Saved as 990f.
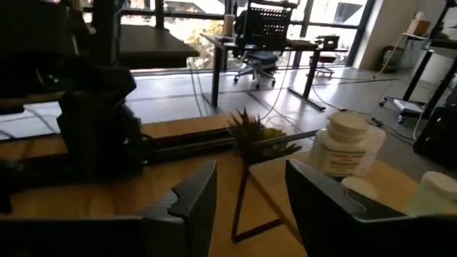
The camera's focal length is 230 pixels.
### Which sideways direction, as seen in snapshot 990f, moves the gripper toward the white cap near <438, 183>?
Right.

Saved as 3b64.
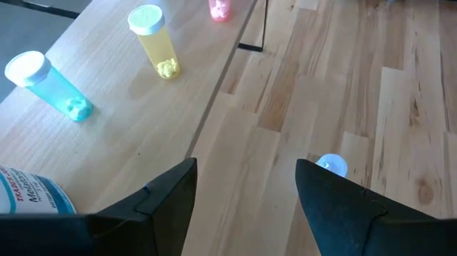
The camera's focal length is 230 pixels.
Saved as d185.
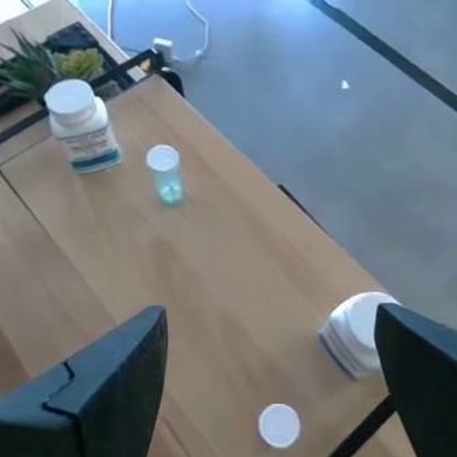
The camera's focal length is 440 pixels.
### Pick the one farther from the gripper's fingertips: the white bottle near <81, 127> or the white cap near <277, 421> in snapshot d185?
The white bottle.

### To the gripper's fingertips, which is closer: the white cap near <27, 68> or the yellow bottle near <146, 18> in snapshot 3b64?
The yellow bottle.

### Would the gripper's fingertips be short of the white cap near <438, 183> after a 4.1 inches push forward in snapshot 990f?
No.

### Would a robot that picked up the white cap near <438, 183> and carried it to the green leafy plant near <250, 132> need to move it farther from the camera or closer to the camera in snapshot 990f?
Farther.

